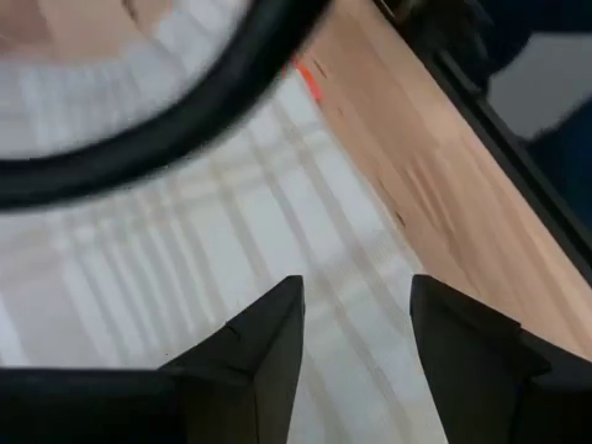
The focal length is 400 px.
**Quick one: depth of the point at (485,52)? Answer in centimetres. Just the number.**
21.7

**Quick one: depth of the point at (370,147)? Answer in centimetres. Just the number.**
21.4

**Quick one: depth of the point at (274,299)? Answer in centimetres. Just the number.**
8.7

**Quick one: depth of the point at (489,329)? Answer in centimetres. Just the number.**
7.1

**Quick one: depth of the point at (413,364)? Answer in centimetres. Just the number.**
17.7

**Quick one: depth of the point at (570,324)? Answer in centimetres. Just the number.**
18.3

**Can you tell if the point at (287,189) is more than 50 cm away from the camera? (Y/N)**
N.

